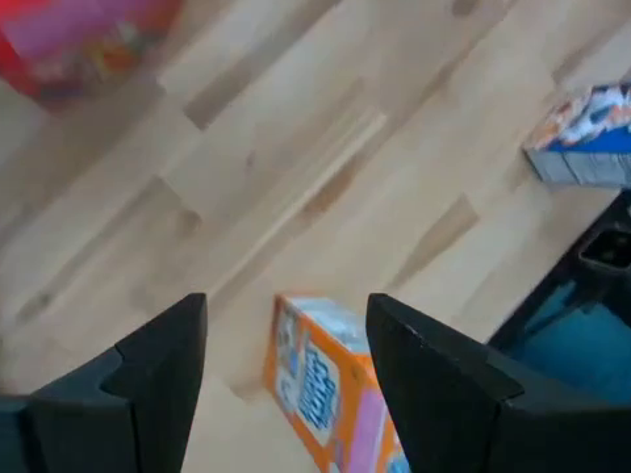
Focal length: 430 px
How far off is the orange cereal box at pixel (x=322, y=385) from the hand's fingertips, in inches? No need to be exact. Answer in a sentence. The gap from the gripper tips to the orange cereal box at pixel (x=322, y=385) is around 6 in.
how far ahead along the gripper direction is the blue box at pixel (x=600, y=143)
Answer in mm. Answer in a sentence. In the gripper's forward direction, the gap from the tips to the blue box at pixel (x=600, y=143) measures 218 mm.
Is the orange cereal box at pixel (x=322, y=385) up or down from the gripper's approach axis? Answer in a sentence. In gripper coordinates, the vertical direction toward the orange cereal box at pixel (x=322, y=385) is down.
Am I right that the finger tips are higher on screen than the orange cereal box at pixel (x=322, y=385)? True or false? True.
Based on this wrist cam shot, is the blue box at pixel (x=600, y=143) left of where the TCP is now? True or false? false
